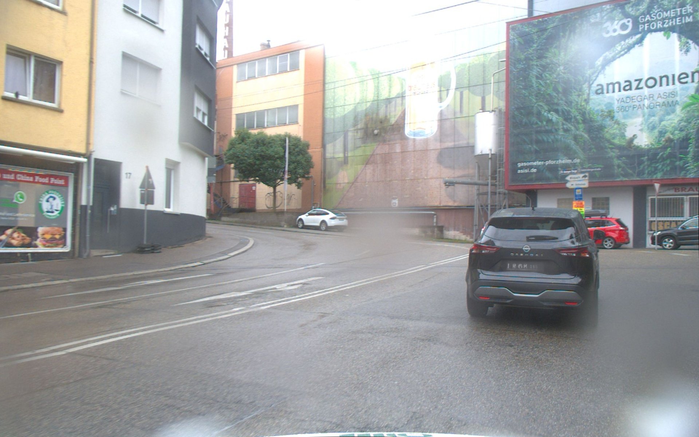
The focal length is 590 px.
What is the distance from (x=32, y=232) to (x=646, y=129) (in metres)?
29.6

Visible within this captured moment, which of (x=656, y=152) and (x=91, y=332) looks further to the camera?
(x=656, y=152)

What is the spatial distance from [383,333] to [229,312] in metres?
2.82

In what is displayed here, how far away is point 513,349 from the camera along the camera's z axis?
766 centimetres

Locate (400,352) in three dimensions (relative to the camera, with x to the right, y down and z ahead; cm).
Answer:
(50, 146, 658)

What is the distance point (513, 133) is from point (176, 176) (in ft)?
69.7

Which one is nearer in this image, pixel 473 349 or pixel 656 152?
pixel 473 349

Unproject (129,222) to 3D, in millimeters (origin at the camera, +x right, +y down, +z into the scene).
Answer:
(-8043, 247, 20914)

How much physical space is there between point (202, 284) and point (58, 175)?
8.25m

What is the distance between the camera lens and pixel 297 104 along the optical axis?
191ft

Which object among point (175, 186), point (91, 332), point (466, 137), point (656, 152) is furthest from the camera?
point (466, 137)

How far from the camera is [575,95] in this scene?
34.2 m

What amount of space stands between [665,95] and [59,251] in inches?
1173

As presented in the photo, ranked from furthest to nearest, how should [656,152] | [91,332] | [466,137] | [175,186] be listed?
[466,137]
[656,152]
[175,186]
[91,332]

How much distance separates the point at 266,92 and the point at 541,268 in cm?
5600

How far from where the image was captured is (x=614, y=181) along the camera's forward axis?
3284 centimetres

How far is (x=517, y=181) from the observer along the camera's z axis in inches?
1420

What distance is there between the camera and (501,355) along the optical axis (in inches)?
297

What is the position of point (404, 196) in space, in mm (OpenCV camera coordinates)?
(4289, -1503, 50913)

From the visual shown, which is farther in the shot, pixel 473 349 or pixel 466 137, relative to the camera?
pixel 466 137

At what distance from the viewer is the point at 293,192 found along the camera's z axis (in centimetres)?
5800

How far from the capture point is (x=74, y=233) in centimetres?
1889

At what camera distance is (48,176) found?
59.6ft
